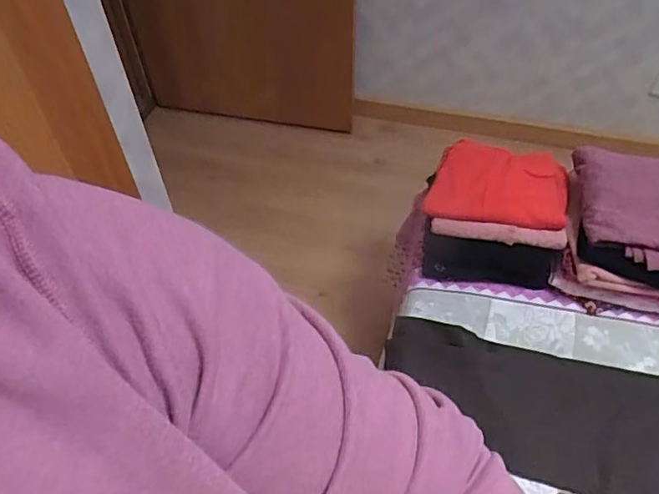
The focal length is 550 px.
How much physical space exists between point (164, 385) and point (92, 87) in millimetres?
798

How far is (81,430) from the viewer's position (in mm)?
156

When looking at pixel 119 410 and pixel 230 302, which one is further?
pixel 230 302

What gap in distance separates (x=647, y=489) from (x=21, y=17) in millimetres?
1062

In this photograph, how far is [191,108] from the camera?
242.2cm

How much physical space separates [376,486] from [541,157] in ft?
3.215

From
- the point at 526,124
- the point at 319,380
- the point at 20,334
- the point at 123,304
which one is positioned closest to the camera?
the point at 20,334

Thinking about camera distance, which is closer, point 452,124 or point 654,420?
point 654,420

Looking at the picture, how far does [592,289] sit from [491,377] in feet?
0.769

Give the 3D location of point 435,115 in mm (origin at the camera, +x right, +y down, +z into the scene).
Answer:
(402, -498, 2070)

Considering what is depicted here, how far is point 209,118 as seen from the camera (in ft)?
7.517

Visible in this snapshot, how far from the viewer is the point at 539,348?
92.5 cm

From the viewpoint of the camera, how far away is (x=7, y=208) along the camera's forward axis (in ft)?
0.517

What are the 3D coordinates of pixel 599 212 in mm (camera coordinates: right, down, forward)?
(448, -58, 909)

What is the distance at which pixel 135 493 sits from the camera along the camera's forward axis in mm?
167

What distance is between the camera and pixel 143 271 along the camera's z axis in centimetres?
17.5

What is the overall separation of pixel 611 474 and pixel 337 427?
0.749 metres

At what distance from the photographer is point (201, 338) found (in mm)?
180

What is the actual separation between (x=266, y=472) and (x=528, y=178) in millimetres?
914

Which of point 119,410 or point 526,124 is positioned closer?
point 119,410

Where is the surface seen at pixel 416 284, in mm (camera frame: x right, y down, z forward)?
(163, 69, 1023)

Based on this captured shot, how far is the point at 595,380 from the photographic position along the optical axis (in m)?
0.888

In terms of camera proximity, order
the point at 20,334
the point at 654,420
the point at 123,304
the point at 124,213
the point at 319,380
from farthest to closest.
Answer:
the point at 654,420
the point at 319,380
the point at 124,213
the point at 123,304
the point at 20,334
